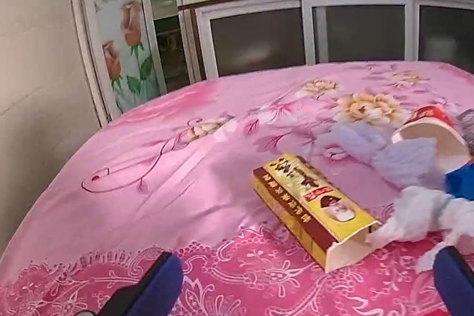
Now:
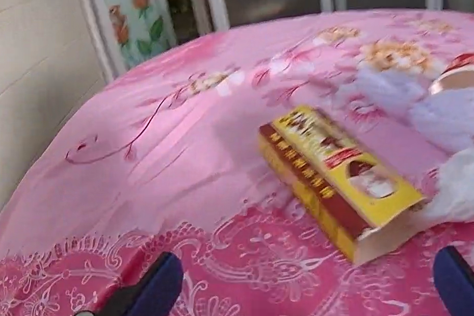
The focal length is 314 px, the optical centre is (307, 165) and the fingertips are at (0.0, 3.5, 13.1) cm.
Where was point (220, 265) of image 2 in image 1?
[224, 272]
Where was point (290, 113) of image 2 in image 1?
[277, 159]
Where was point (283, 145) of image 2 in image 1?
[273, 184]
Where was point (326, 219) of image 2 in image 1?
[305, 237]
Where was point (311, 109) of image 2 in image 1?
[294, 157]
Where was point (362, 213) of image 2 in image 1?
[330, 232]
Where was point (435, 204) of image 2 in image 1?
[387, 227]
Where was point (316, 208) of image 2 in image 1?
[298, 231]
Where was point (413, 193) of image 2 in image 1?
[368, 218]
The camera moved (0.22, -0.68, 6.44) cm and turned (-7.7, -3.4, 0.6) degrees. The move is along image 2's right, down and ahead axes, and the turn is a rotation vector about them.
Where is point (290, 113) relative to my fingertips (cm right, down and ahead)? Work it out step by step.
In image 1: (277, 159)
Lens distortion: small
With the camera's turn undone = (277, 159) rotated by (7.7, 3.4, -0.6) degrees = (295, 117)
Parallax in x = 295 - 290 = 5 px, too small to triangulate
Estimated depth ~ 23.1 cm
Right of the camera = (x - centre x) * depth / focal length = (290 - 307) * 23.1 / 314 = -1.3 cm
Down from the camera = (y - centre y) * depth / focal length = (113 - 165) * 23.1 / 314 = -3.8 cm
Offset = (right, down, depth) - fingertips = (-1.3, -3.8, 23.1) - (0.0, 3.5, 13.1) = (-1.3, -7.3, 10.0) cm
Is that point where the fingertips would close? no
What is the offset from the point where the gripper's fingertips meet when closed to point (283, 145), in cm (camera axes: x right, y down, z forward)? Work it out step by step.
In image 1: (273, 184)
Lens distortion: small
With the camera's turn undone = (273, 184) rotated by (7.7, 3.4, -0.6) degrees = (292, 142)
Parallax in x = 292 - 283 = 9 px, too small to triangulate
Estimated depth ~ 20.7 cm
Right of the camera = (x - centre x) * depth / focal length = (283 - 307) * 20.7 / 314 = -1.6 cm
Down from the camera = (y - centre y) * depth / focal length = (145 - 165) * 20.7 / 314 = -1.3 cm
Offset = (right, down, depth) - fingertips = (-1.6, -1.3, 20.7) - (0.0, 3.5, 13.1) = (-1.6, -4.8, 7.6) cm
Is that point where the fingertips would close? no
